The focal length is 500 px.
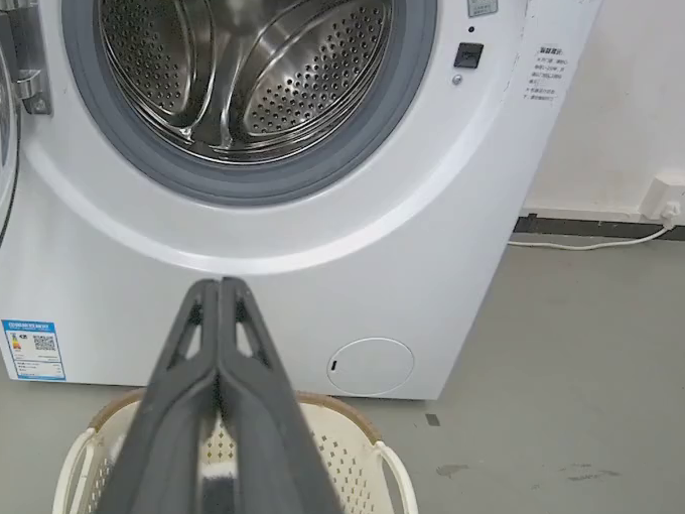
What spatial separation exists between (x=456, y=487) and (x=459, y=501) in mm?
20

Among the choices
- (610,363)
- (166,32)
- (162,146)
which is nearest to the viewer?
(162,146)

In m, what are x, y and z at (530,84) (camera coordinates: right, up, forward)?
(0.169, 0.158, 0.498)

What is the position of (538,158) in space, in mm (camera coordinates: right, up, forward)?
(190, 97, 539)

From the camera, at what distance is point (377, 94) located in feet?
1.67

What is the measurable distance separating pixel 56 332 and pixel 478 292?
0.52m

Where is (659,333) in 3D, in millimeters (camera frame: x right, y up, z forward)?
(570, -140, 1024)

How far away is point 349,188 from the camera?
54.7cm

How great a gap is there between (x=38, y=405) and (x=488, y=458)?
2.036 feet

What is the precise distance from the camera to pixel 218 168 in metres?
0.53

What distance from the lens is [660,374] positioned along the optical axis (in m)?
0.93

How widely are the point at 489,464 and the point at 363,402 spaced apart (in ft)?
0.59

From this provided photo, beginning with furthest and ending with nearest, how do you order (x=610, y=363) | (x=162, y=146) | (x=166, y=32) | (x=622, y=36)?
1. (x=622, y=36)
2. (x=610, y=363)
3. (x=166, y=32)
4. (x=162, y=146)

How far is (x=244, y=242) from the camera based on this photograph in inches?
22.04

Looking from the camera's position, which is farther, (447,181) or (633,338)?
(633,338)

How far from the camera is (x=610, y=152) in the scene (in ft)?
3.94

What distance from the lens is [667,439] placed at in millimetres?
803

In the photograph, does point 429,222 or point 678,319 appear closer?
point 429,222

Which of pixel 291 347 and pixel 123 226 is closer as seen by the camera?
pixel 123 226

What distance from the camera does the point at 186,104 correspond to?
797 mm

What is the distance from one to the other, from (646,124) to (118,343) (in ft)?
3.78

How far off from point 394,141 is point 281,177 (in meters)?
0.12

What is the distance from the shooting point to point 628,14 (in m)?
1.04
